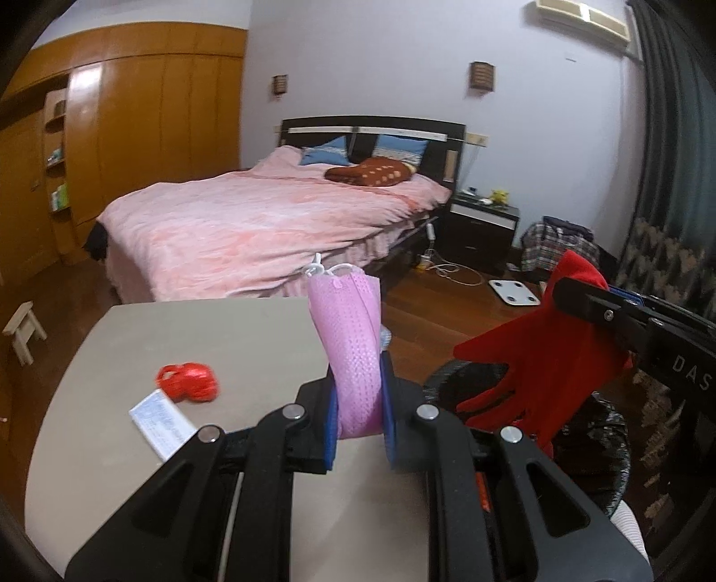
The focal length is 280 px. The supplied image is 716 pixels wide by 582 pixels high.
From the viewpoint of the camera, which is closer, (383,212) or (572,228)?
(383,212)

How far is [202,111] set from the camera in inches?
92.22

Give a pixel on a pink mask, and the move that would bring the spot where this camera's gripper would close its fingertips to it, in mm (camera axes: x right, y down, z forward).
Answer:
(356,354), offset (-1, -12, -29)

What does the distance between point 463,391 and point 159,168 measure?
3.394m

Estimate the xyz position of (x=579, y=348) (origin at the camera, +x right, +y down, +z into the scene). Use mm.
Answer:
(120, 29, 113)

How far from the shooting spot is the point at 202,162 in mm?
2699

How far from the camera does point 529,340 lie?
0.485 ft

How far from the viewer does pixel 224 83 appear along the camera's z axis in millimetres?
2381

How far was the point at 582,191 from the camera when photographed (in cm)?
147.1

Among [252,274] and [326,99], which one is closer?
[252,274]

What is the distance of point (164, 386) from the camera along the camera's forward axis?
0.267 metres

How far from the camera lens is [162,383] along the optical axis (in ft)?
0.880

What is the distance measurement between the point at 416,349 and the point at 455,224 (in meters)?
1.065

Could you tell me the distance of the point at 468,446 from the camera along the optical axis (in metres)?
0.061

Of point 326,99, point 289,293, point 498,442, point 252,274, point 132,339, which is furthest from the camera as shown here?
point 326,99

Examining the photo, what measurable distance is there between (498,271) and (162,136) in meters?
3.551

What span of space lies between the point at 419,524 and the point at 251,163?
3779 millimetres

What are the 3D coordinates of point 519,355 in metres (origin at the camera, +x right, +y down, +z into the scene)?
(0.106, 0.041, 0.158)
